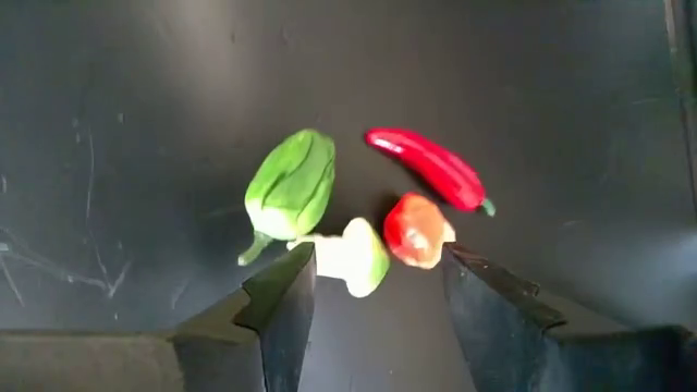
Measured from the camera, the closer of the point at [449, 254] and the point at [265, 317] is the point at [265, 317].
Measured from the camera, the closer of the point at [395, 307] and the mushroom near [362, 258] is the mushroom near [362, 258].
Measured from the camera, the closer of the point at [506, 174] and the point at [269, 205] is the point at [269, 205].
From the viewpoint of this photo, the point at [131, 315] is 0.121 meters away.
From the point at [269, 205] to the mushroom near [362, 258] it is 0.035 meters.
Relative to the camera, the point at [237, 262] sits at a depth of 0.128 meters.
